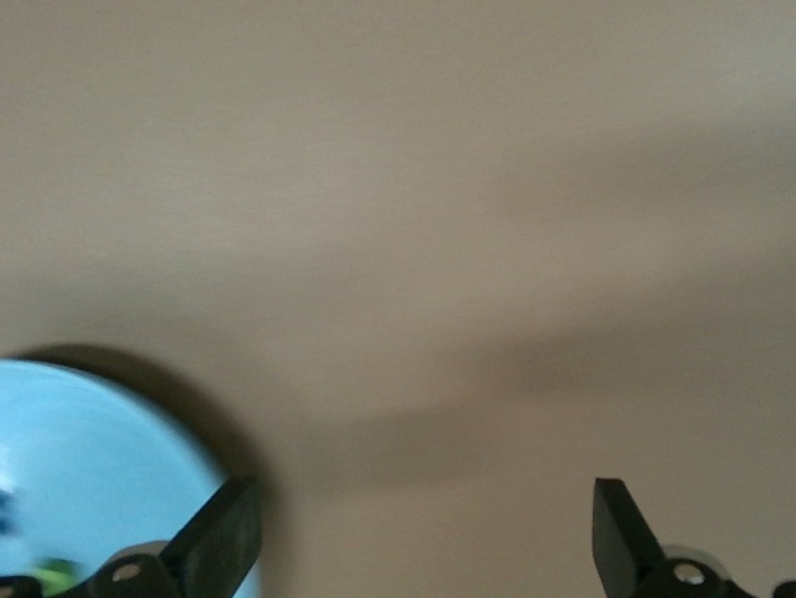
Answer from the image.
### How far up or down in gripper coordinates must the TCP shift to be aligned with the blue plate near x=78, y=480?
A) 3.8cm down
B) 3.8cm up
A

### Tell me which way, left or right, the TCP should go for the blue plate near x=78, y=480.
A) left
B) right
A

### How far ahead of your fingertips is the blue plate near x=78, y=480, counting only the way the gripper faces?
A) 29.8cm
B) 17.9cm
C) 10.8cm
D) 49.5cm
C

